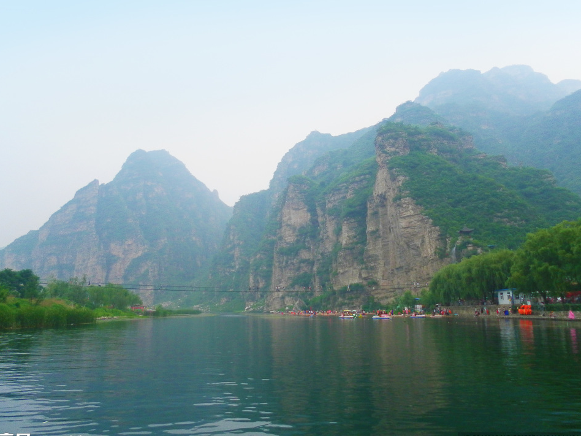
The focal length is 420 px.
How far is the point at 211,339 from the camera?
4318 centimetres

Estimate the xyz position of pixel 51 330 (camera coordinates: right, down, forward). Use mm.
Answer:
(-29609, 13985, 52088)

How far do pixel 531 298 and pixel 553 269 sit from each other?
2136 cm

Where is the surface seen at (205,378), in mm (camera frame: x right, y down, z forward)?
(-3957, 7395, 19518)

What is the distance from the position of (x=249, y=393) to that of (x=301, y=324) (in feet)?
197

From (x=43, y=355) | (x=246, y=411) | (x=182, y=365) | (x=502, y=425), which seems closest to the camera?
(x=502, y=425)

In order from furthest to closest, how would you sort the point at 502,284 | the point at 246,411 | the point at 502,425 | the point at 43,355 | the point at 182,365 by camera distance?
the point at 502,284 → the point at 43,355 → the point at 182,365 → the point at 246,411 → the point at 502,425

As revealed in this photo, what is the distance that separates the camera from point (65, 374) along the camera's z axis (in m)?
20.5

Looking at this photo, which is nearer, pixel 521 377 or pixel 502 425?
pixel 502 425

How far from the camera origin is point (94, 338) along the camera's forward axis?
137 ft

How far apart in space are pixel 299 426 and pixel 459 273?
70.0 metres

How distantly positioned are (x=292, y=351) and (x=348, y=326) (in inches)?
1411

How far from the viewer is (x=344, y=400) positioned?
14172 millimetres

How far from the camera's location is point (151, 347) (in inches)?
1346

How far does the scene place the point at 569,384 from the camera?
50.2ft

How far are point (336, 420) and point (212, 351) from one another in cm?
2129

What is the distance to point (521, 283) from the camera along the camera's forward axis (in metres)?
54.9

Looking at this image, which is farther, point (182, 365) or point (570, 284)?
point (570, 284)

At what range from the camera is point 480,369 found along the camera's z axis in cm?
1904

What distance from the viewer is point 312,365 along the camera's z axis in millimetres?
22520

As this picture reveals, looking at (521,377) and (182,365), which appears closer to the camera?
(521,377)

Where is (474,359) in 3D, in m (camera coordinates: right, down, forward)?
(9.65, 7.41, 22.37)

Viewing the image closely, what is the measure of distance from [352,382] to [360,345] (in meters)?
16.0
